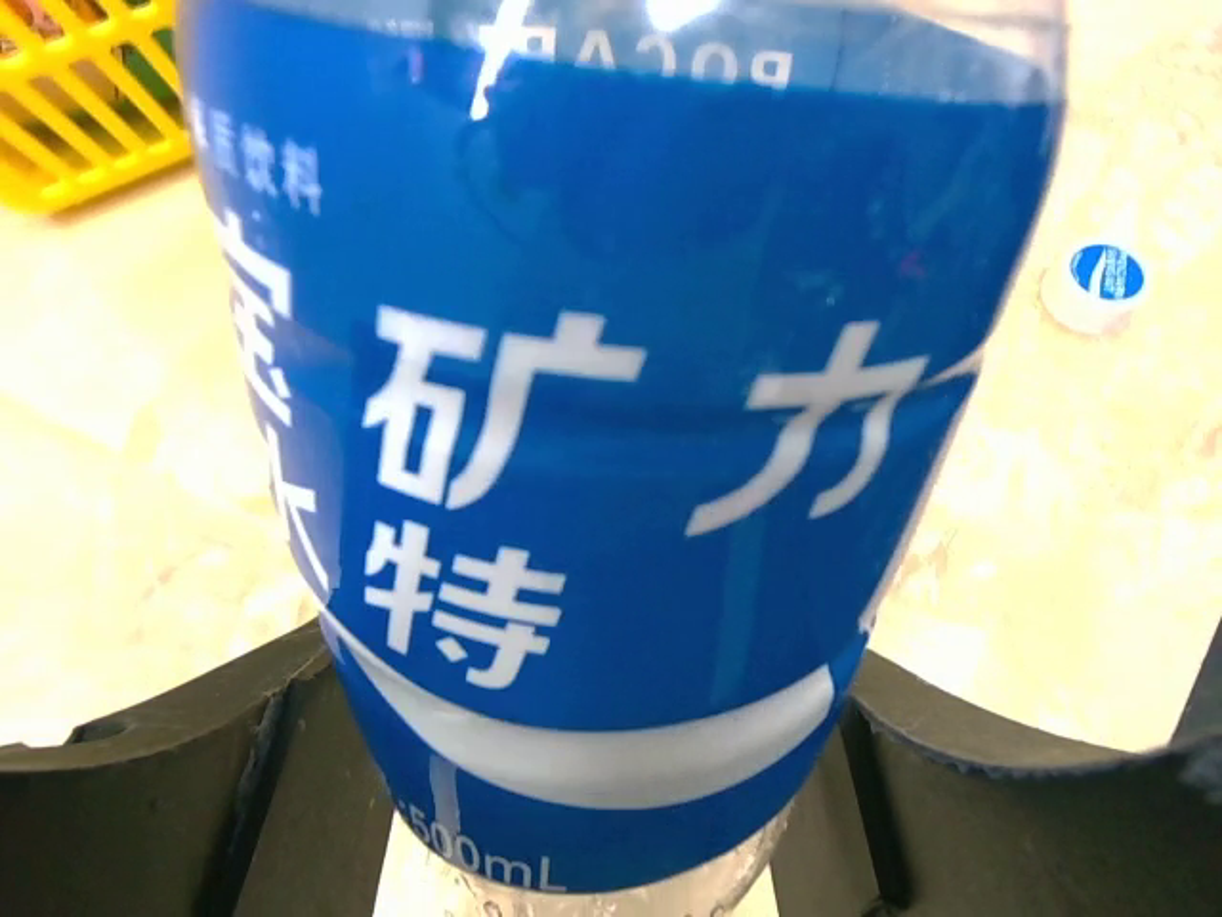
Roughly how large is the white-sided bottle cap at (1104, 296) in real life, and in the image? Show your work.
Real size ≈ 2.9 cm
Opposite edges: (1066, 258), (1127, 319)
Size in pixels = √((1127 − 1066)² + (319 − 258)²) = 86 px
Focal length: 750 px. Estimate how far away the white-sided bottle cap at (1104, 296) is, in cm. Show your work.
Distance = focal length × real size ÷ size in pixels = 750 × 2.9 ÷ 86 = 25.3 cm
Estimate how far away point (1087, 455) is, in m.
0.244
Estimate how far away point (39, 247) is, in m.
0.300
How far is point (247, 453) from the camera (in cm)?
26.0
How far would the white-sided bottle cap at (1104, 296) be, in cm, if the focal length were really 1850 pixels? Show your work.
Distance = focal length × real size ÷ size in pixels = 1850 × 2.9 ÷ 86 = 62.4 cm
